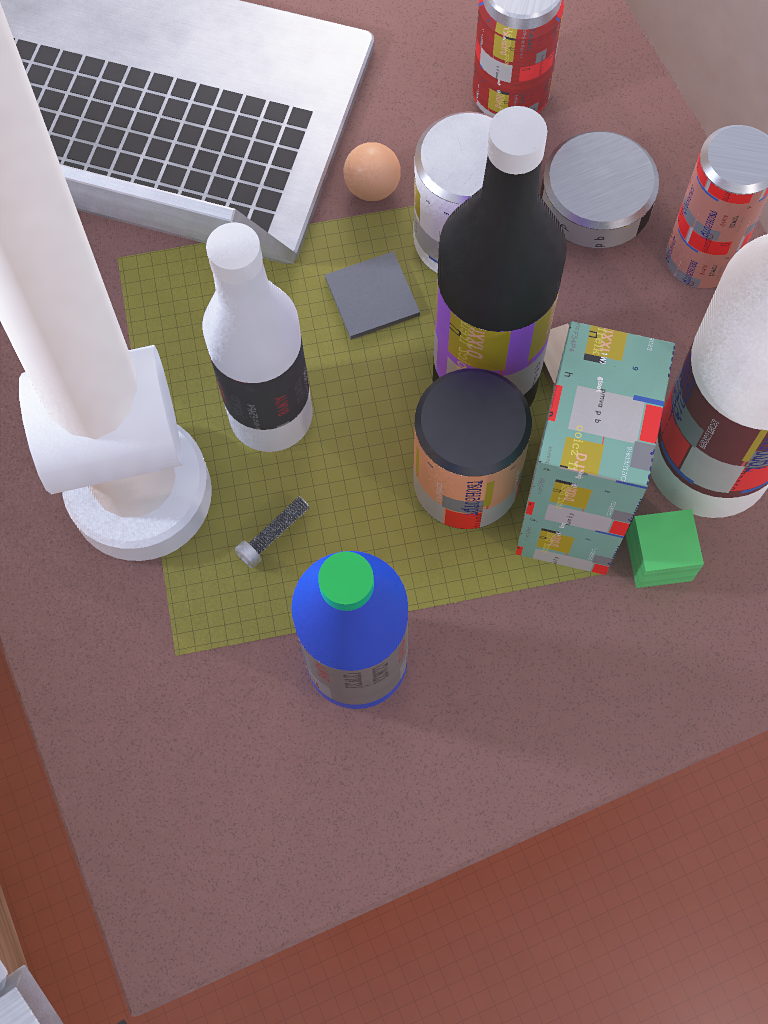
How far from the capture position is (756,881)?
147.5cm

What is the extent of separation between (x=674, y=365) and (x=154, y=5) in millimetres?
503

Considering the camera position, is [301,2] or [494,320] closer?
[494,320]

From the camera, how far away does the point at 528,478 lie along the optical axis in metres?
0.96

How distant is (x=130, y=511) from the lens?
906mm

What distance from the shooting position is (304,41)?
1.07 metres

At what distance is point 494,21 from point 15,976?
0.73 meters

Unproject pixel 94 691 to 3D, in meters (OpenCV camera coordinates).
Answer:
(-0.194, 0.120, 0.913)

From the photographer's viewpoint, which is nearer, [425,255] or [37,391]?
[37,391]

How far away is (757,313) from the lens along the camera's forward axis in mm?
722

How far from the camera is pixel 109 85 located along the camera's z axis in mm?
1061

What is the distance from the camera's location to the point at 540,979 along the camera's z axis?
56.87 inches

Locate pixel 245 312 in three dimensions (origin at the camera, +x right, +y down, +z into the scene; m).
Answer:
(-0.082, -0.117, 0.803)

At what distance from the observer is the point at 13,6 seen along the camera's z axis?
1.09m

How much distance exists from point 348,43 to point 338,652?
21.12 inches

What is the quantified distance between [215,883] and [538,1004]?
0.69 meters

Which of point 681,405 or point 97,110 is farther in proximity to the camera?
point 97,110

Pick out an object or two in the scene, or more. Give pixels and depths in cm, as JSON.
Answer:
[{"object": "bolt", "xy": [270, 533], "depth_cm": 93.4}]
